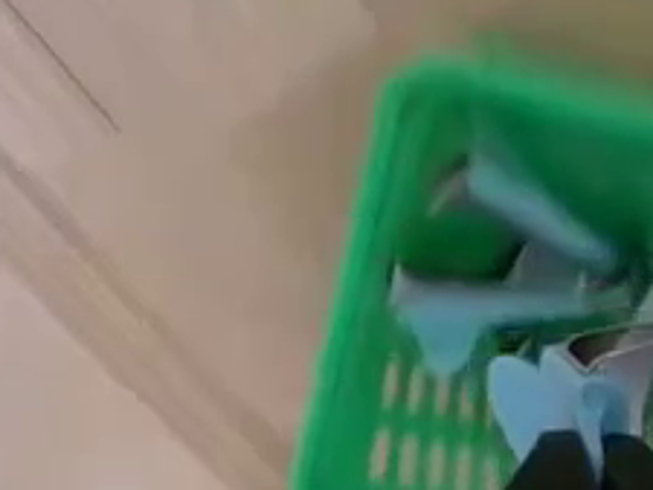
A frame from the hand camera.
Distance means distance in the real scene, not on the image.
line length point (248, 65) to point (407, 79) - 7.3 cm
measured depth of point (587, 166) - 21.8 cm
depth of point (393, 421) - 22.6 cm
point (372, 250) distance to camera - 17.9 cm
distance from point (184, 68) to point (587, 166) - 9.4 cm
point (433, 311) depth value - 21.1 cm
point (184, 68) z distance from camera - 22.3 cm
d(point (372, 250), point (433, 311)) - 3.8 cm
